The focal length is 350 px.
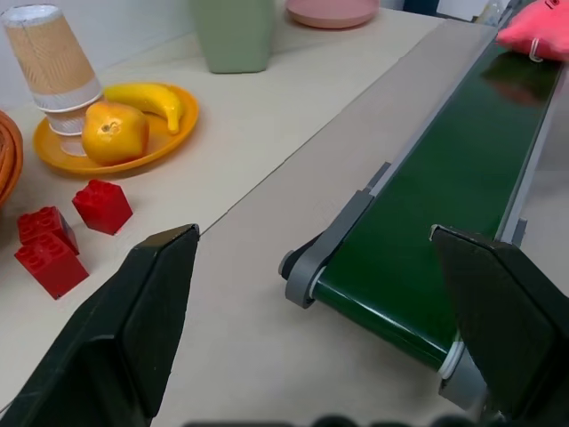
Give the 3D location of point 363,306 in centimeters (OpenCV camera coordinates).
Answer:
(4.4, 5.0, 19.4)

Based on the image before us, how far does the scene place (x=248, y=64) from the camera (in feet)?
1.762

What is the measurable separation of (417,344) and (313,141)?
0.942 ft

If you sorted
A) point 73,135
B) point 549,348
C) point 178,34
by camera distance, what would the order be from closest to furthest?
1. point 549,348
2. point 73,135
3. point 178,34

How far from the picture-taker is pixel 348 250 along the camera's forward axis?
0.716 feet

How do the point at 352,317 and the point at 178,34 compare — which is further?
the point at 178,34

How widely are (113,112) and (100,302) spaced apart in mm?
337

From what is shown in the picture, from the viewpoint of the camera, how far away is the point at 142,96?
0.440 m

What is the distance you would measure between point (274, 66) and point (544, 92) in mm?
378

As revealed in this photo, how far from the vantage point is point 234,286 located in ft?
0.911

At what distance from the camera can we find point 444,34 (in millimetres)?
653

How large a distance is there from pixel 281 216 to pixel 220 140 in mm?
150

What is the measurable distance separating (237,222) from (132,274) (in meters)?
0.259

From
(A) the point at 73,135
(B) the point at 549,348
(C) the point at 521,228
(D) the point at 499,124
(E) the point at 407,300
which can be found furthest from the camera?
(A) the point at 73,135

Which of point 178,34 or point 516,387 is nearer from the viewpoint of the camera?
point 516,387

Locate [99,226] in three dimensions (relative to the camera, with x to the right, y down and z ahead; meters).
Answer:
(-0.168, 0.009, 0.316)

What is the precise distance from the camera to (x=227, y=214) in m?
0.337

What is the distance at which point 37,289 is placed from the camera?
28.1cm

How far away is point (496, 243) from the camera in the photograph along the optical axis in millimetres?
81

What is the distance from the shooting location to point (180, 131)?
42.0 cm

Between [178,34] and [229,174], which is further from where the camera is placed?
[178,34]

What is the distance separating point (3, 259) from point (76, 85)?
0.603ft

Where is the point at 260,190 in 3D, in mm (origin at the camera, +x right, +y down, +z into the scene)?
(-25, -26, 360)
